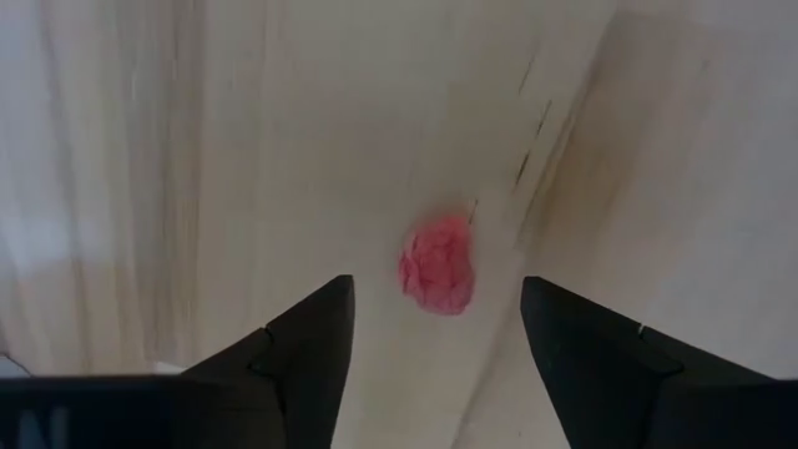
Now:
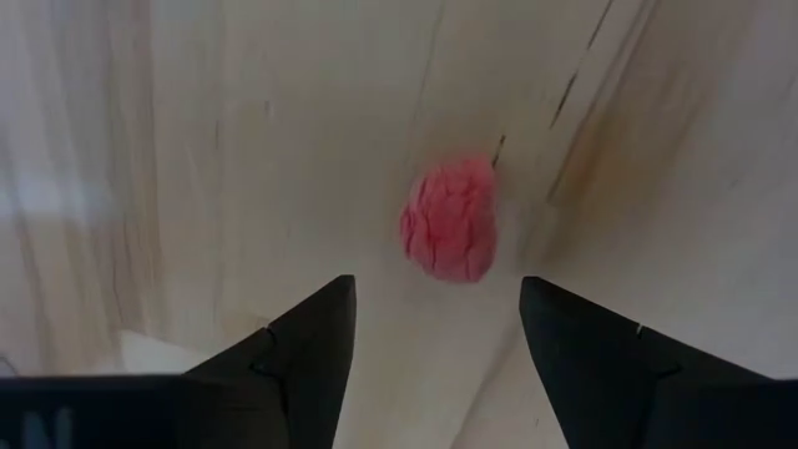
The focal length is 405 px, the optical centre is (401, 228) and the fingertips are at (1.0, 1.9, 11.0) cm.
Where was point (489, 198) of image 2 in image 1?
[466, 249]
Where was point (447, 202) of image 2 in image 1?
[434, 253]
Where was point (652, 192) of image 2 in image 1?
[594, 241]
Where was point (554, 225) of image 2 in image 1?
[521, 264]
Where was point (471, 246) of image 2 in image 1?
[454, 285]
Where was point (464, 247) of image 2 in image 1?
[448, 286]
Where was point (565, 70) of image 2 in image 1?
[520, 151]
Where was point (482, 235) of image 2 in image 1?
[462, 277]
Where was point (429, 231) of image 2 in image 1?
[421, 275]
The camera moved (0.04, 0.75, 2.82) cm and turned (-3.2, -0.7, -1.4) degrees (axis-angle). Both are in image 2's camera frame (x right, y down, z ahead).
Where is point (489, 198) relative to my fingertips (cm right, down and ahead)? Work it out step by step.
Match in image 1: (466, 249)
Lens distortion: small
Without the rotation = (466, 249) rotated by (3.2, 0.7, 1.4) degrees = (471, 228)
Disparity in y = 228 - 198 = 30 px
Pixels from centre = 228 - 228 = 0 px
Depth = (focal length × move down - pixels from centre × move ahead) / disparity = (405 × 0.75 - 0 × 2.82) / 30 = (303.75 - 0) / 30 = 303.75 / 30 = 10.1 cm
Right of the camera = (x - centre x) × depth / focal length = (489 - 401) × 10.1 / 405 = 2.2 cm
Down from the camera = (y - centre y) × depth / focal length = (198 - 228) × 10.1 / 405 = -0.7 cm
Offset = (right, down, depth) - fingertips = (2.2, -0.7, 10.1) - (1.0, 1.9, 11.0) = (1.2, -2.6, -0.9) cm
Would the fingertips close on that exact spot? no
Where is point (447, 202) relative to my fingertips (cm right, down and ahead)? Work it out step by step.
Match in image 1: (434, 253)
Lens distortion: small
Without the rotation = (434, 253) rotated by (3.2, 0.7, 1.4) degrees = (439, 231)
Disparity in y = 231 - 202 = 29 px
Pixels from centre = 231 - 228 = 3 px
Depth = (focal length × move down - pixels from centre × move ahead) / disparity = (405 × 0.75 - 3 × 2.82) / 29 = (303.75 - 8.46) / 29 = 295.29 / 29 = 10.2 cm
Right of the camera = (x - centre x) × depth / focal length = (447 - 401) × 10.2 / 405 = 1.2 cm
Down from the camera = (y - centre y) × depth / focal length = (202 - 228) × 10.2 / 405 = -0.7 cm
Offset = (right, down, depth) - fingertips = (1.2, -0.7, 10.2) - (1.0, 1.9, 11.0) = (0.2, -2.6, -0.8) cm
Would the fingertips close on that exact spot? no
